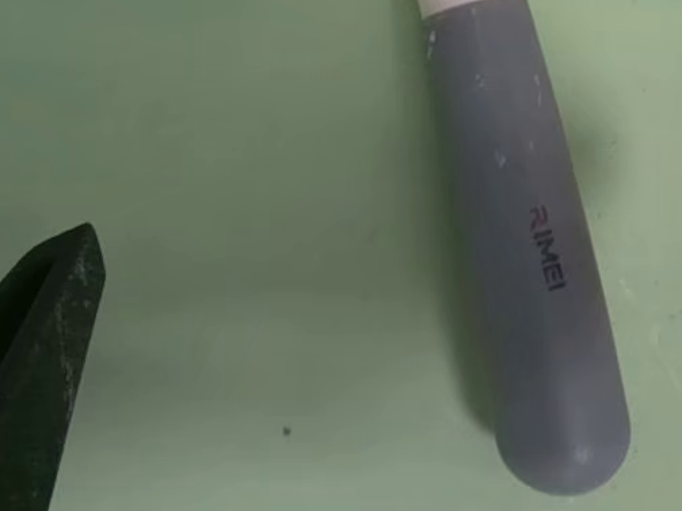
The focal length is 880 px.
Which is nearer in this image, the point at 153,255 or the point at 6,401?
the point at 6,401

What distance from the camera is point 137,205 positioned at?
0.505ft

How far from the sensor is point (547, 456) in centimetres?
14.7

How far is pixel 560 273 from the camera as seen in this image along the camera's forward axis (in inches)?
5.54

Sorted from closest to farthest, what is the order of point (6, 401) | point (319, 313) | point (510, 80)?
point (6, 401) → point (510, 80) → point (319, 313)

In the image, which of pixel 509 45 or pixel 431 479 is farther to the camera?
pixel 431 479

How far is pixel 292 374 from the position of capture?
0.526 ft

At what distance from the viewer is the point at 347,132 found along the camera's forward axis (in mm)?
155

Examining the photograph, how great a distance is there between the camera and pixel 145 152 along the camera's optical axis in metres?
0.15

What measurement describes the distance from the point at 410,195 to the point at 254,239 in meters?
0.03

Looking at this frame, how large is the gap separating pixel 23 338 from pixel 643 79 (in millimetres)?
117

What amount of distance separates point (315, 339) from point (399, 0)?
6.2 centimetres

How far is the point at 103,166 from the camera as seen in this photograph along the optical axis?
0.15 meters

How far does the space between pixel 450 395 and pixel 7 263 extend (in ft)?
0.27

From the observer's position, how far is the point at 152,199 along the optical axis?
154 mm

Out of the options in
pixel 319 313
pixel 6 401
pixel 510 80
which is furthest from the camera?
pixel 319 313

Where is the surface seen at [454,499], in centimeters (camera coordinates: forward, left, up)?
(16.6, -2.2, -4.7)

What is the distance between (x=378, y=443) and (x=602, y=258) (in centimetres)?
5.4

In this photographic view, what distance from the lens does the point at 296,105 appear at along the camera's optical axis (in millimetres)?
154

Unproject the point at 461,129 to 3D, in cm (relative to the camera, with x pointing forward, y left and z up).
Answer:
(14.2, -2.0, 2.0)

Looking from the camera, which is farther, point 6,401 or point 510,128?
point 510,128

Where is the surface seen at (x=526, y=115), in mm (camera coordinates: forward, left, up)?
(140, -30, 22)

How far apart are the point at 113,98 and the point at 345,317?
0.06 metres
